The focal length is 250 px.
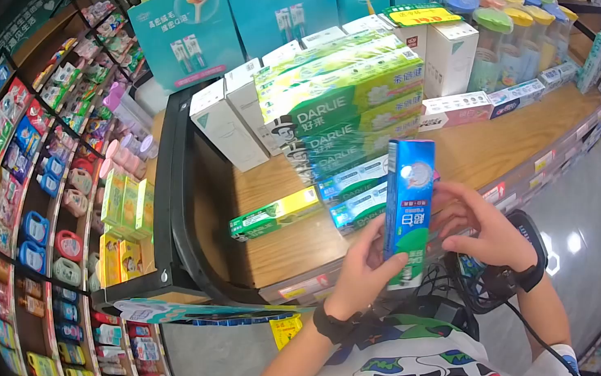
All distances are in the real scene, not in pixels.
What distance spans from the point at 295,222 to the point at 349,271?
0.195 meters

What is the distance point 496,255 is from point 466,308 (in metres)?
0.296

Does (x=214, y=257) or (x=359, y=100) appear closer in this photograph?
(x=359, y=100)

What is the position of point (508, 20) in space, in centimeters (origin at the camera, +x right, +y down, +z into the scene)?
(35.9, -30.3, 25.3)

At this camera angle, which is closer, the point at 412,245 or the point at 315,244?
the point at 412,245

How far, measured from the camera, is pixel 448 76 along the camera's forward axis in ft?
1.309

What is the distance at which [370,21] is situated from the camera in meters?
0.380

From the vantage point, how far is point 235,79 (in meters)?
0.416

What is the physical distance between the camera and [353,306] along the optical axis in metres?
0.303

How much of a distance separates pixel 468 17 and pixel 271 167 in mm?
560

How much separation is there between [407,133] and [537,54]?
1.547ft

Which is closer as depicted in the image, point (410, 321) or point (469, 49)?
point (469, 49)

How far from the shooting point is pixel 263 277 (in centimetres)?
45.7

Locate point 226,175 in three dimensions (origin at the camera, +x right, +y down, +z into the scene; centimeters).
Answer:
(-21.1, -3.2, 69.2)

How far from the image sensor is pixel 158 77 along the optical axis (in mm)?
473

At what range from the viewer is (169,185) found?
0.388 metres

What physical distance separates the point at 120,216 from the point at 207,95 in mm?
406

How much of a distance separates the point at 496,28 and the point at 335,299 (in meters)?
0.531

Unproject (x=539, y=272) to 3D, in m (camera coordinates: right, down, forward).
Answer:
(0.315, 0.124, 0.208)

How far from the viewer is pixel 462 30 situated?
311 mm

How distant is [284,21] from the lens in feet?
1.421
